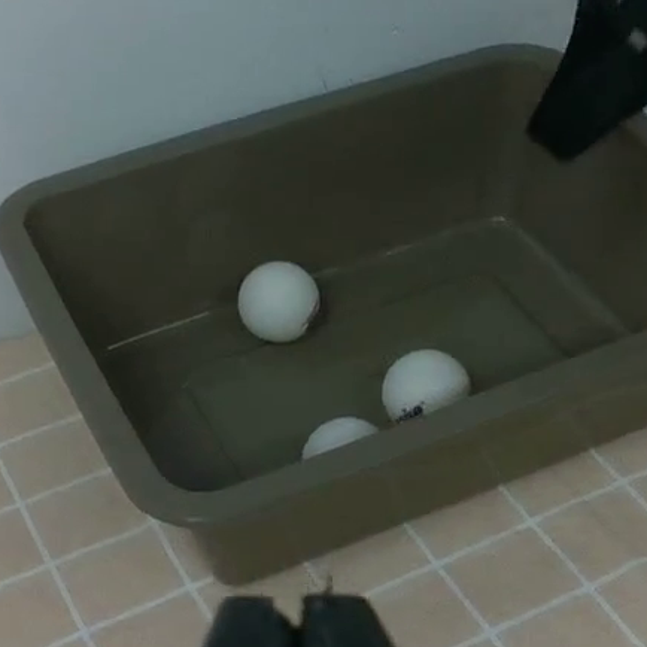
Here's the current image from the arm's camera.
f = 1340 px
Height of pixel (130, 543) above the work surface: 0 mm
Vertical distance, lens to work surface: 445 mm
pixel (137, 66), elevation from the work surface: 135 mm
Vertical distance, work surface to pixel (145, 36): 149 mm
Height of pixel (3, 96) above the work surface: 136 mm
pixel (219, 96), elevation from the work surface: 108 mm
